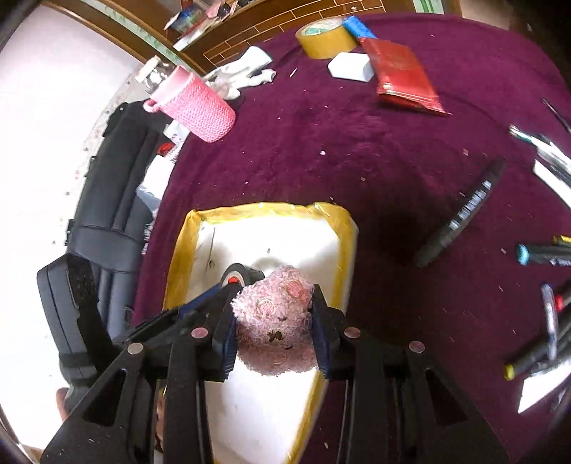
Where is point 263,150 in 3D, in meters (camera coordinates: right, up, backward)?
(-0.014, 0.113, -0.280)

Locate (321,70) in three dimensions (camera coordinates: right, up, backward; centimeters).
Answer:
(7.5, 26.5, -27.6)

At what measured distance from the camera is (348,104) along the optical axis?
23.0 cm

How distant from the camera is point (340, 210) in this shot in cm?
14.9

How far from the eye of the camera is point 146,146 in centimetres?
101.0

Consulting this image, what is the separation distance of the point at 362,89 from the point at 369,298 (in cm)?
25.3

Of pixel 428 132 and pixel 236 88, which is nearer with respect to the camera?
pixel 428 132

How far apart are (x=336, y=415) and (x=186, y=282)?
0.719 ft

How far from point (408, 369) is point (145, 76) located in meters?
0.39

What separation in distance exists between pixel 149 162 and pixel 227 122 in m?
0.94

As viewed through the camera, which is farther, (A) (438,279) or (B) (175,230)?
(B) (175,230)

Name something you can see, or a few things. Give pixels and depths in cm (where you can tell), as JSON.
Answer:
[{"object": "pink knitted cup", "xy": [196, 107], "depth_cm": 27.8}, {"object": "maroon tablecloth", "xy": [357, 143], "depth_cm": 21.0}, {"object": "white block", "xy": [352, 68], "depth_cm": 21.9}, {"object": "red packet", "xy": [403, 77], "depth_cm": 16.7}, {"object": "black marker", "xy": [464, 211]}, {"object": "pink plush toy", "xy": [277, 321], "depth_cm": 9.3}]

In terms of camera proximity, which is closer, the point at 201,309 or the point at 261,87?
the point at 201,309

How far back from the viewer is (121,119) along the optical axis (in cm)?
91.6

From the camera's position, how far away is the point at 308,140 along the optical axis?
0.806 ft

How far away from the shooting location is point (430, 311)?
0.13 m

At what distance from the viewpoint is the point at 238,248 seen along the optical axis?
0.757ft

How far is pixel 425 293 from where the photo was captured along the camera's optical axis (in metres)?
0.14
